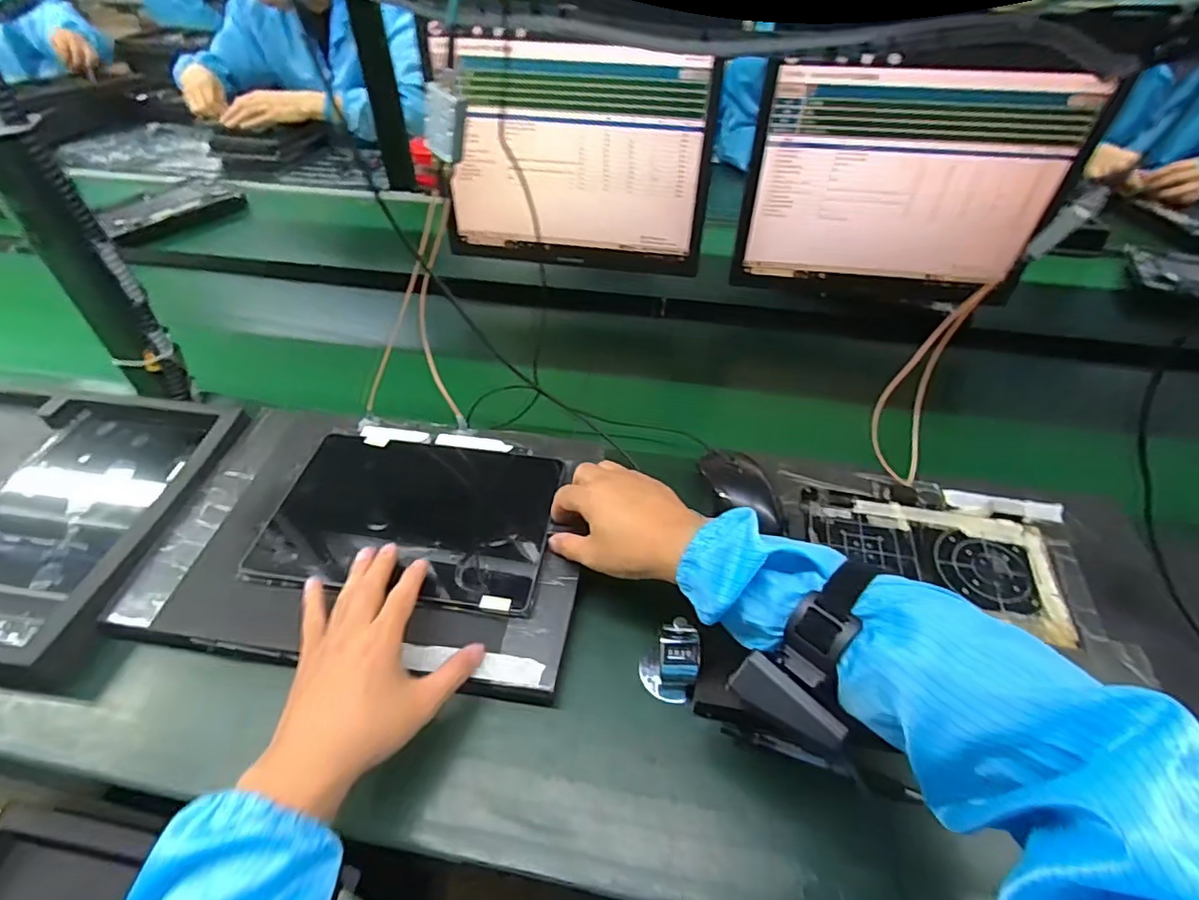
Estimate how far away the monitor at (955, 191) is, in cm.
69.6
